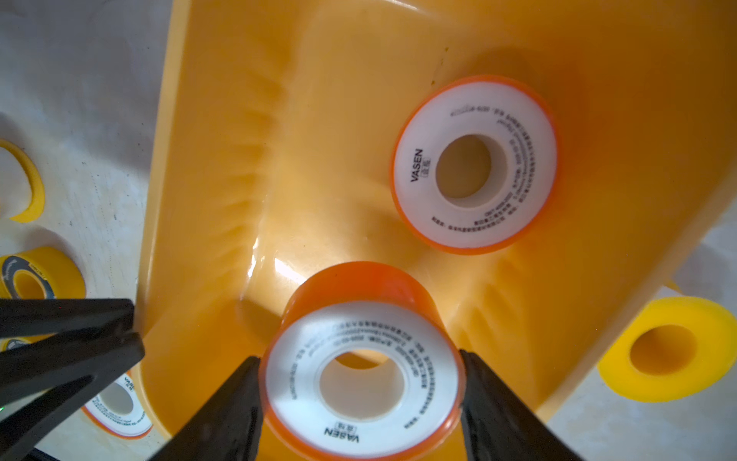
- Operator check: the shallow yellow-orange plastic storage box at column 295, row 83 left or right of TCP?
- Easy: left.
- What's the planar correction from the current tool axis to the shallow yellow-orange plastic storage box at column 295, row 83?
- Move the gripper 3.6 cm left and 8.9 cm up.
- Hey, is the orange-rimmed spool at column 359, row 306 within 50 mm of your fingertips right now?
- yes
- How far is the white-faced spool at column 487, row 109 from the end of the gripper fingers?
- Distance is 11.2 cm.
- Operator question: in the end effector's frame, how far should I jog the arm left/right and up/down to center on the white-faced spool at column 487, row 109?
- The alignment correction needed for the white-faced spool at column 487, row 109 in gripper coordinates is 5.4 cm right and 7.9 cm up.
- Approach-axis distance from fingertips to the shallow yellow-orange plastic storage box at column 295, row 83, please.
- Roughly 9.0 cm.
